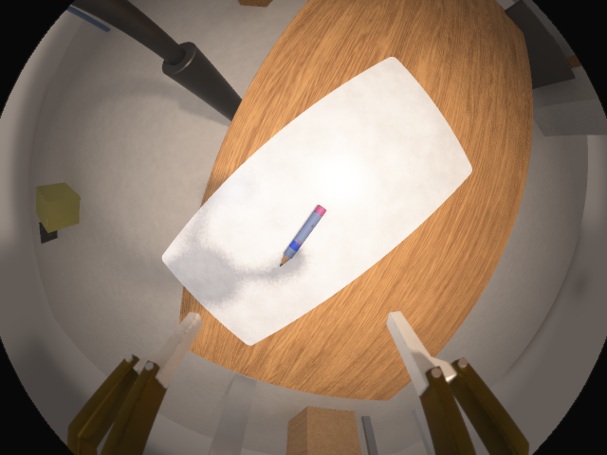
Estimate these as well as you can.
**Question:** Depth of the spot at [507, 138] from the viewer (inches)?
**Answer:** Approximately 11.3in

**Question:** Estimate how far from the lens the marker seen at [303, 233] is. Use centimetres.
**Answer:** Approximately 33.2cm

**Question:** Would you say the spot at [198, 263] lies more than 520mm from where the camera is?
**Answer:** No

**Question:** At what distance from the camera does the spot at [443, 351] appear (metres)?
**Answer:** Approximately 1.242m

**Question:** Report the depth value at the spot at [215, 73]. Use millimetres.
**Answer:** Approximately 359mm

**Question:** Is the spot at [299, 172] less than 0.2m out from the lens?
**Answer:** No

